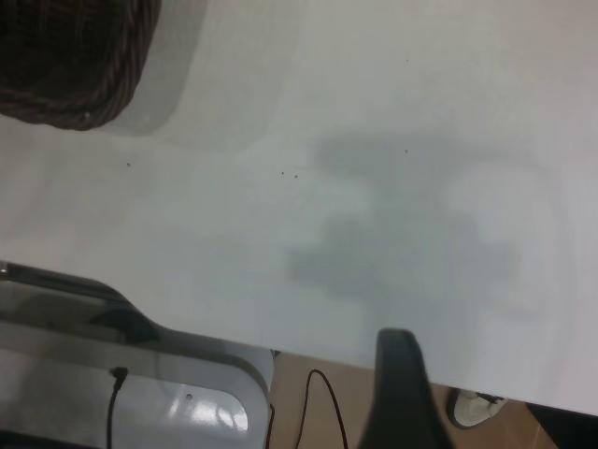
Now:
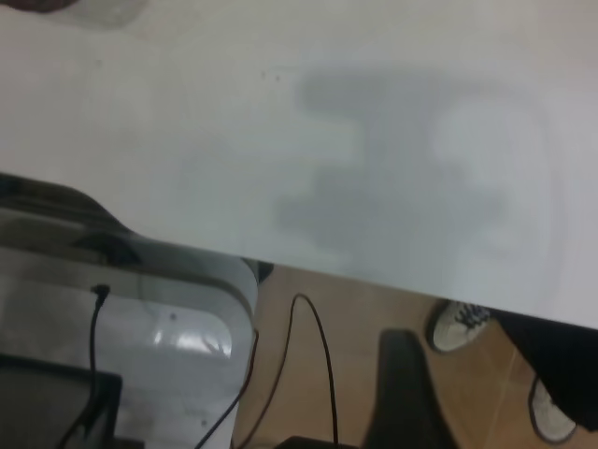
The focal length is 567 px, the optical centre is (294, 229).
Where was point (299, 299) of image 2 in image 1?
[314, 375]
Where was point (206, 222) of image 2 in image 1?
[225, 313]
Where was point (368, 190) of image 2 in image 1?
[381, 282]
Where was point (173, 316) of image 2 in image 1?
[189, 396]
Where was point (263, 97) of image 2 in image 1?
[279, 196]
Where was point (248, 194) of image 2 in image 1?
[265, 285]
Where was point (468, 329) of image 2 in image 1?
[490, 404]
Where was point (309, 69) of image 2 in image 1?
[323, 170]
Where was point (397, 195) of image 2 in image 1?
[409, 287]
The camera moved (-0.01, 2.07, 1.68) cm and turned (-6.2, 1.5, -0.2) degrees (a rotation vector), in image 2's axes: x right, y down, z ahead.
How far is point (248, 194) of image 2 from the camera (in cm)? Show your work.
Same point in image 1: (265, 285)
Lens distortion: small
Corrected for the turn = (265, 285) rotated by (6.2, -1.5, 0.2) degrees = (250, 223)
Disparity in y = 223 - 194 = 29 px
Pixels from centre = 223 - 229 = -6 px
Depth = (focal length * move down - pixels from centre * move ahead) / disparity = (567 * 2.07 - (-6) * 1.68) / 29 = (1173.69 - (-10.08)) / 29 = 1183.77 / 29 = 40.8 cm
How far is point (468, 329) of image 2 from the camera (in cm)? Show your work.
Same point in image 1: (490, 404)
Lens distortion: small
Corrected for the turn = (490, 404) rotated by (6.2, -1.5, 0.2) degrees = (468, 338)
Disparity in y = 338 - 329 = 9 px, too small to triangulate
Depth by eye ~ 143.2 cm
